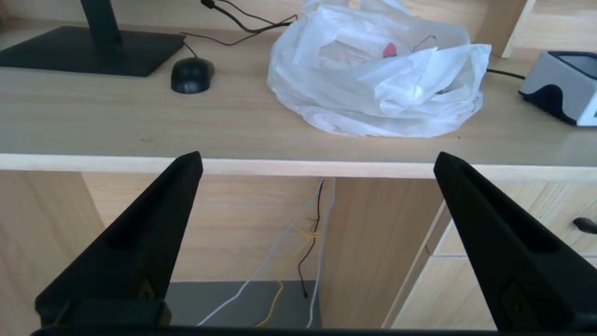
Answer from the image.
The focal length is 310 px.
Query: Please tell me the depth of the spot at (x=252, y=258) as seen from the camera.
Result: I'd estimate 114.7 cm.
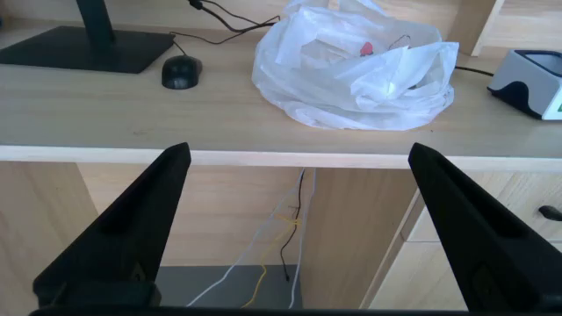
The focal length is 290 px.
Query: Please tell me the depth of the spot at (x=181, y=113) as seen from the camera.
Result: I'd estimate 35.4 cm.
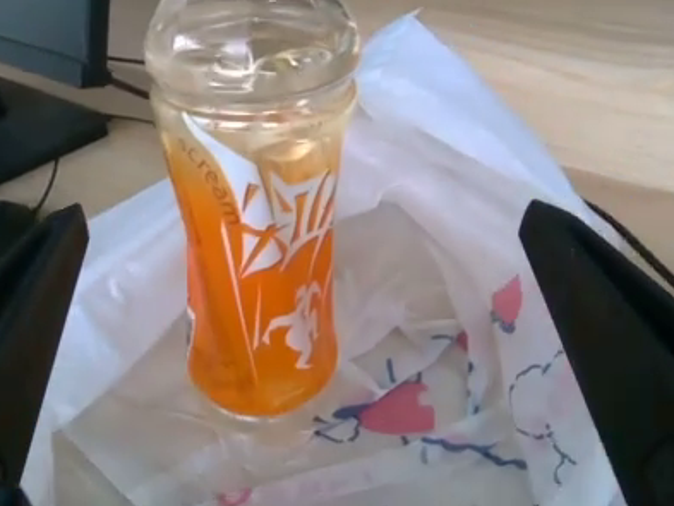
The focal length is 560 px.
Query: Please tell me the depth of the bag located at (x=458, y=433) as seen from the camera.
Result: I'd estimate 25.7 cm.
